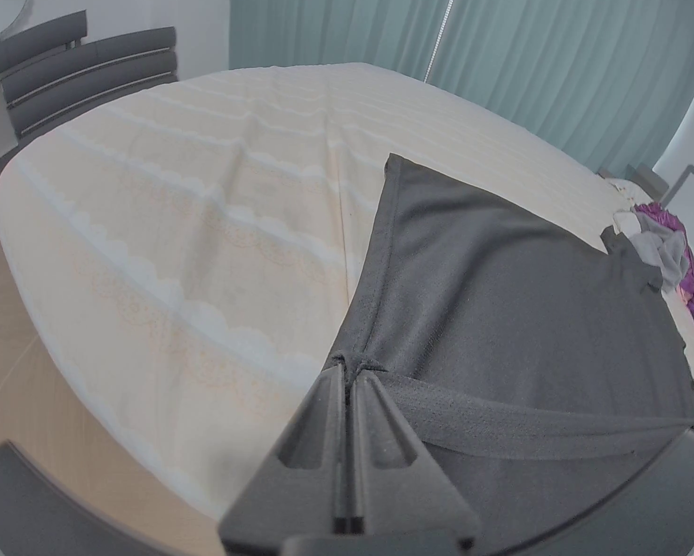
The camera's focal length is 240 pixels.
what is distance between the point at (392, 224) and the point at (469, 74)
Report lengths in millimeters. Answer in JSON.
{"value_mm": 1566}
what is distance between the point at (211, 207) and the point at (323, 77)
Report lengths in millimeters. Answer in JSON.
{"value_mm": 578}
what is distance between the point at (267, 57) and the point at (370, 59)
Report lengths in millimeters. Answer in JSON.
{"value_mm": 857}
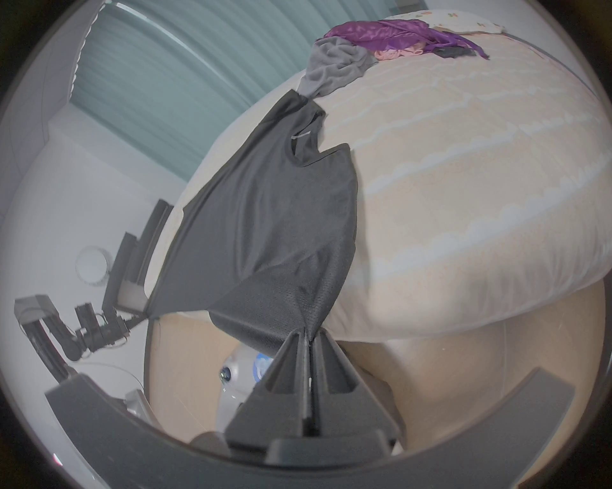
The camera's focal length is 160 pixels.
what is distance between the point at (191, 359) and the point at (360, 120)
Report lengths in millimeters. Answer in JSON.
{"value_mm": 1531}
what is distance between the point at (227, 372) and the point at (248, 247)
Report lengths in millimeters. Answer in JSON.
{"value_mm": 378}
what is distance between the point at (173, 195) and the point at (221, 114)
Report lengths in millimeters. Answer in JSON.
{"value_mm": 1413}
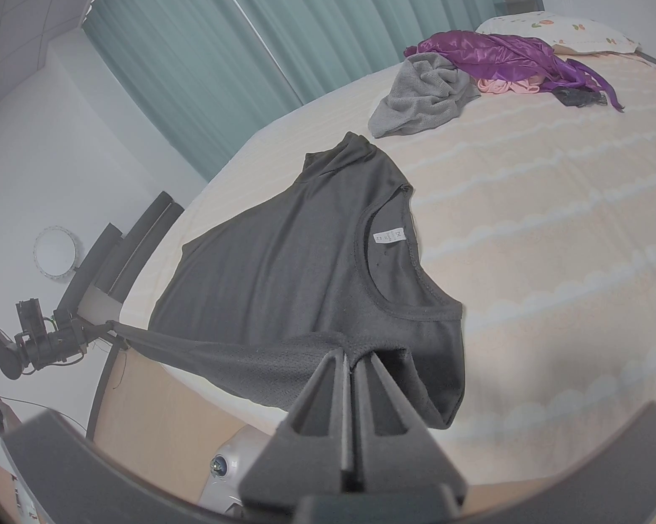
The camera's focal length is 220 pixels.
what is distance between the point at (414, 157) and the point at (296, 44)
Report lengths in millimeters. Answer in JSON.
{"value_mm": 1553}
what is distance between the point at (413, 245) and the point at (507, 374)
Report lengths in millimeters. Answer in JSON.
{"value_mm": 139}
what is distance between the point at (247, 320) and the point at (406, 212)
Report lengths in millimeters. Answer in JSON.
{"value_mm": 239}
